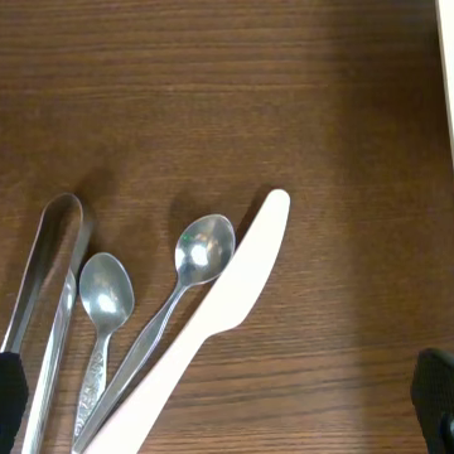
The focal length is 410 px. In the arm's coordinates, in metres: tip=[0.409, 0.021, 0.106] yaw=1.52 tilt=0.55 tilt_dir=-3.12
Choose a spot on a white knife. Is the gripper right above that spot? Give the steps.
White knife: pixel (225, 308)
Spot straight below the gripper: (229, 316)
Offset right in the picture ≈ -0.003 m
Offset up in the picture ≈ 0.004 m
Picture right, in the arm's axes = (cos(yaw), sin(yaw)) = (cos(1.52), sin(1.52)) = (0.051, 0.999)
Picture up, in the arm's axes = (-sin(yaw), cos(yaw)) = (-0.999, 0.051)
Move = offset right · picture right + offset up · picture up = -0.003 · (0.051, 0.999) + 0.004 · (-0.999, 0.051) = (-0.004, -0.003) m
New position = tip + move = (0.409, 0.021) + (-0.004, -0.003) = (0.405, 0.018) m
Distance to move = √((-0.004)² + (-0.003)²) = 0.005 m
Lined up (within 0.02 m)? 0.005 < 0.02, so yes
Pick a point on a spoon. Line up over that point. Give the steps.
Spoon: pixel (104, 285)
Spot straight below the gripper: (229, 316)
Offset right in the picture ≈ -0.060 m
Offset up in the picture ≈ 0.015 m
Picture right, in the arm's axes = (cos(yaw), sin(yaw)) = (cos(1.52), sin(1.52)) = (0.051, 0.999)
Picture up, in the arm's axes = (-sin(yaw), cos(yaw)) = (-0.999, 0.051)
Move = offset right · picture right + offset up · picture up = -0.060 · (0.051, 0.999) + 0.015 · (-0.999, 0.051) = (-0.018, -0.059) m
New position = tip + move = (0.409, 0.021) + (-0.018, -0.059) = (0.391, -0.038) m
Distance to move = √((-0.018)² + (-0.059)²) = 0.062 m
Lined up before the move (within 0.02 m)? 0.062 ≥ 0.02, so no
